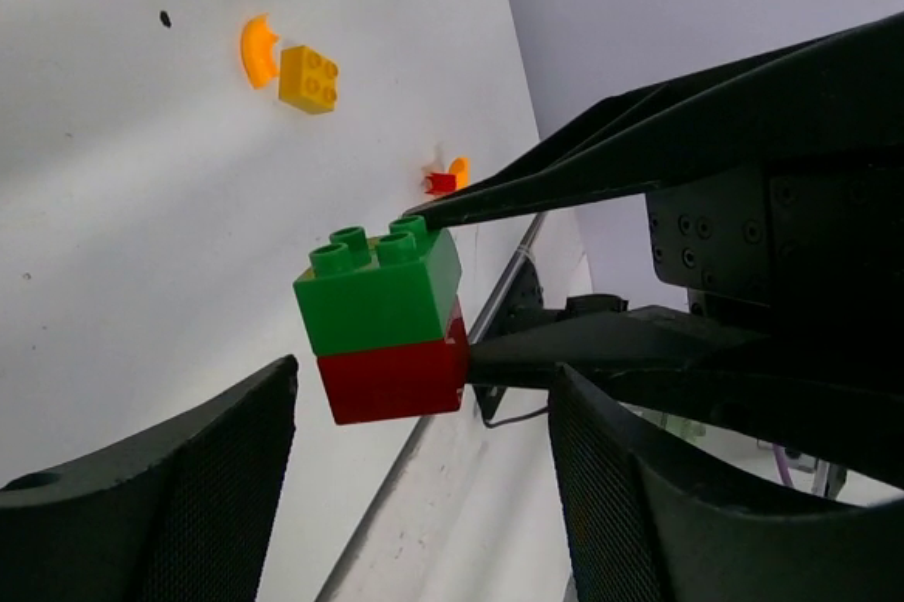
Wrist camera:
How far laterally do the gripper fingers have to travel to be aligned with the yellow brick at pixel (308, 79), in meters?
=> 0.080 meters left
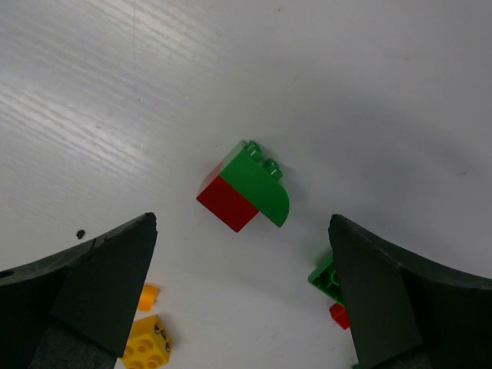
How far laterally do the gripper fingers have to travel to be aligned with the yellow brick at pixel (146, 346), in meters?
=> 0.071 meters left
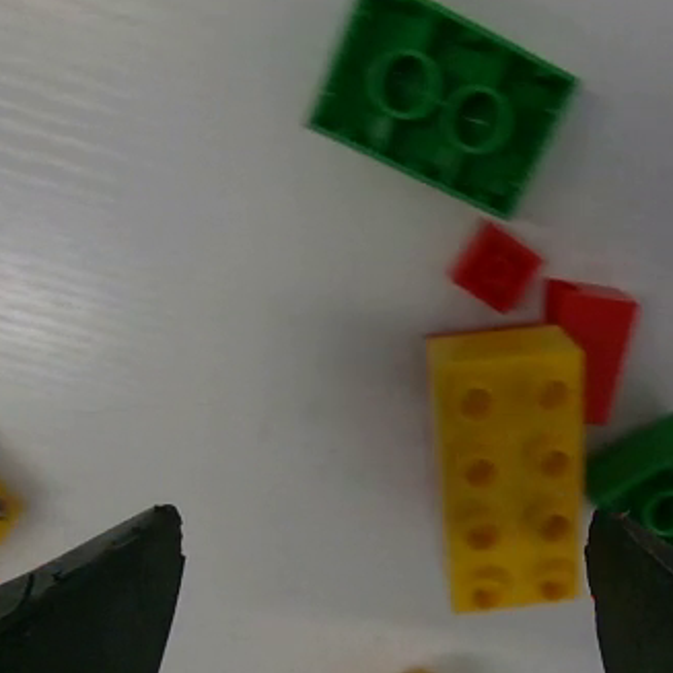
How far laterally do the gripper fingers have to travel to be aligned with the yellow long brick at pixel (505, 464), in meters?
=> 0.026 meters right
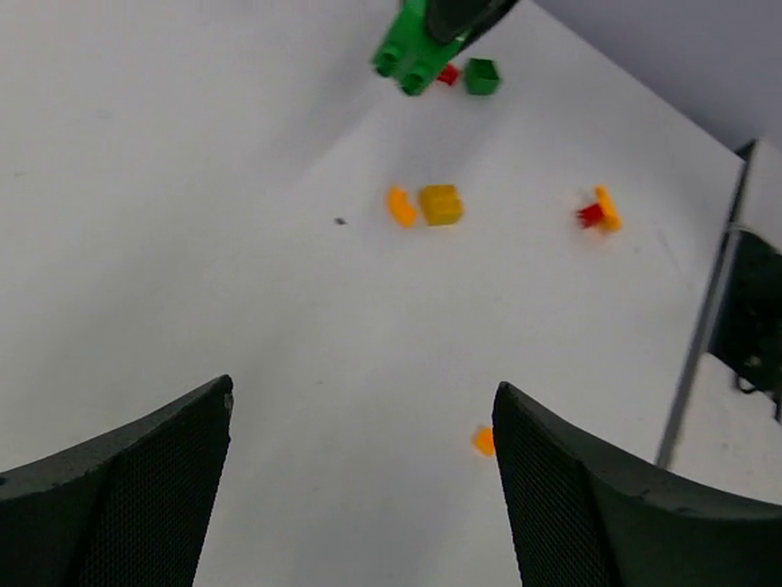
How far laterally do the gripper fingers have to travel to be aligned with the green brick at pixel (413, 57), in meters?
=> 0.019 meters right
